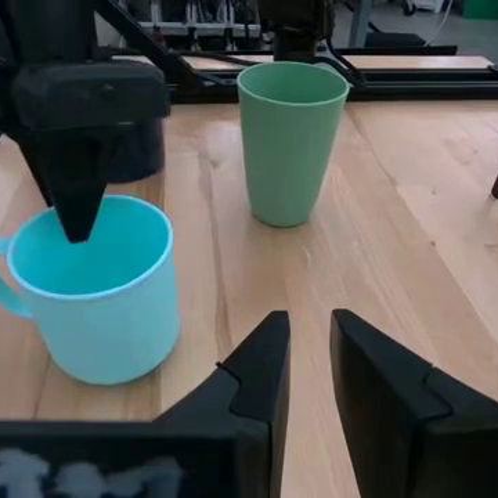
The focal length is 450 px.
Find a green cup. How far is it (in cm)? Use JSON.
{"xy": [292, 91], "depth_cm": 38.2}
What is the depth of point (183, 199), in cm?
42.6
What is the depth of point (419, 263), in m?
0.375
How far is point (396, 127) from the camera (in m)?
0.566
